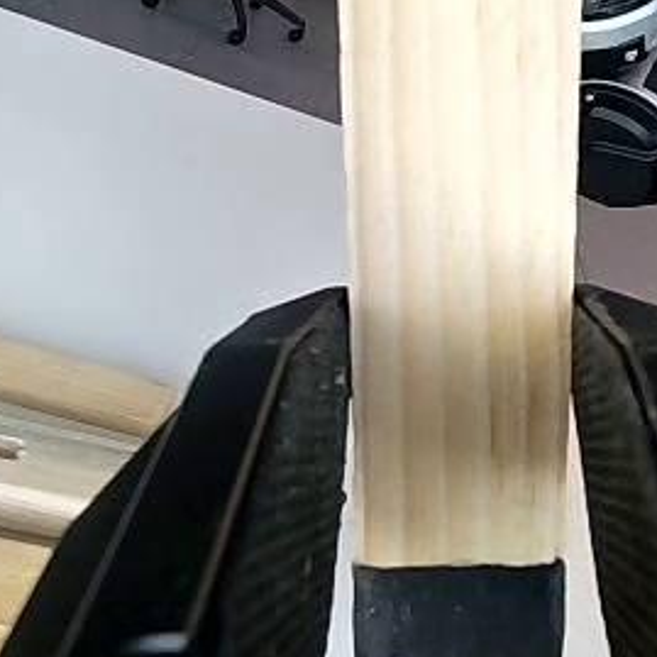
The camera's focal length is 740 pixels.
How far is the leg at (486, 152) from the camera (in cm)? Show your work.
Real size ≈ 3.0 cm
Edge pixels: (345, 152), (577, 152)
Apparent size = 577 - 345 = 232 px
Depth = focal length * real size / apparent size = 740 * 3.0 / 232 = 9.6 cm
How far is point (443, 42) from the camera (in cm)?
9.4
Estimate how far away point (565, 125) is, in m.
0.096
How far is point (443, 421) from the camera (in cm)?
9.5
